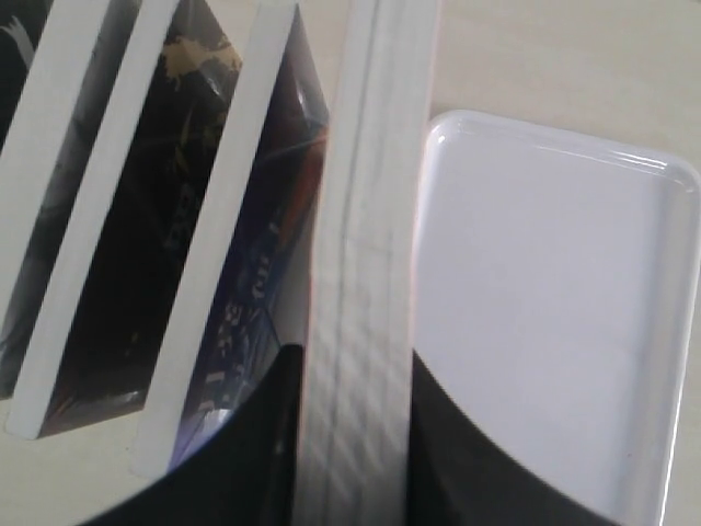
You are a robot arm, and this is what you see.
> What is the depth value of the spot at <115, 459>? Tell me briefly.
Maybe 13.7 inches.
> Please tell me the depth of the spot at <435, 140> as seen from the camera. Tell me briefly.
Maybe 14.9 inches.
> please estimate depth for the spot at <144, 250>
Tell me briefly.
The spot at <144, 250> sits about 7.2 inches away.
